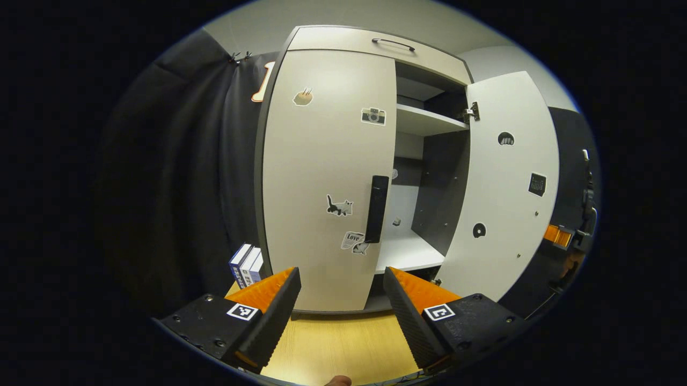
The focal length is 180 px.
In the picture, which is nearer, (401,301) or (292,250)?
(401,301)

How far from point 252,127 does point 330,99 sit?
57.3cm

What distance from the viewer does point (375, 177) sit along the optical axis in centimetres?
28.0

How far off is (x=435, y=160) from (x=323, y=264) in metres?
0.512

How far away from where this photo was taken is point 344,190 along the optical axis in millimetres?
318

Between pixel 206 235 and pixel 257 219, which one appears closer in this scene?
pixel 257 219

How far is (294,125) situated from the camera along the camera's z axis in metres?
0.281

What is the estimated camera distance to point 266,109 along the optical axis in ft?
0.873

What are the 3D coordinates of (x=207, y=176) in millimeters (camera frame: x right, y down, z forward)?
(-603, -97, 588)

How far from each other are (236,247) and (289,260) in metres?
0.654

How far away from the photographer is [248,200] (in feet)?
2.402

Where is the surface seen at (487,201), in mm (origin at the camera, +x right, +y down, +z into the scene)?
(327, 16, 286)

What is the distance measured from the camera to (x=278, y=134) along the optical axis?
28.2cm

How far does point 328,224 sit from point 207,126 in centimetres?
71.8

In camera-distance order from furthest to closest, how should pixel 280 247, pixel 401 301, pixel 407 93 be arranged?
pixel 407 93
pixel 280 247
pixel 401 301

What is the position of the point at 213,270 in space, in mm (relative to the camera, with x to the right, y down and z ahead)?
(-621, 411, 573)

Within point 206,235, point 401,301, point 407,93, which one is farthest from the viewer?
point 206,235

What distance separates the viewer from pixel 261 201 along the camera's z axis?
30.8cm

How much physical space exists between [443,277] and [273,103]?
0.676m

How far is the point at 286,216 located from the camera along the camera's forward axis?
320mm

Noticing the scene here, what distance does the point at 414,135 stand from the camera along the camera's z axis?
58.5 centimetres

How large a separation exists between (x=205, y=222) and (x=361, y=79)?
819 mm

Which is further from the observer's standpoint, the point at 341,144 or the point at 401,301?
the point at 341,144
